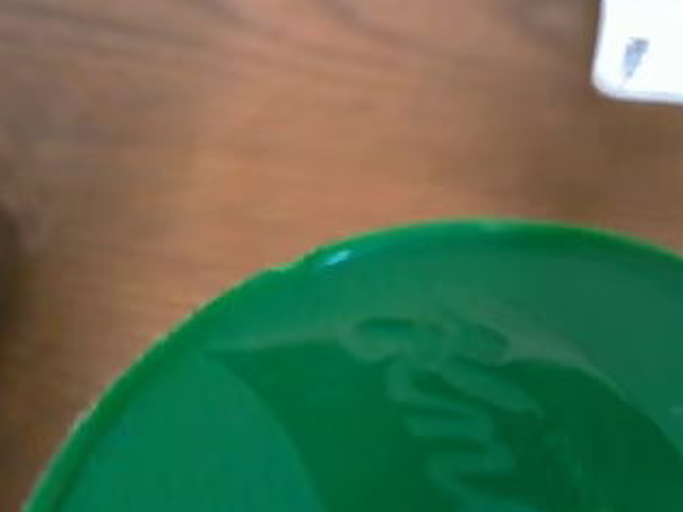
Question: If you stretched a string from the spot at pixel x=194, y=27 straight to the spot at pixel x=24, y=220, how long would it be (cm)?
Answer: 14 centimetres.

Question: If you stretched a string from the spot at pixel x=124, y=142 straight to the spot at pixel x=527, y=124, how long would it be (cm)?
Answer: 22 centimetres.

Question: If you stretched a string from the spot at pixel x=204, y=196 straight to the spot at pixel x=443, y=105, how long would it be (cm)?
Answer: 13 centimetres.

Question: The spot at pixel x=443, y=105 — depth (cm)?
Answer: 37 centimetres.

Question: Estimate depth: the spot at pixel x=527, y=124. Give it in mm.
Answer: 358 millimetres.

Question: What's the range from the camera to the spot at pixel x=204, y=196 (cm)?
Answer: 38 centimetres.

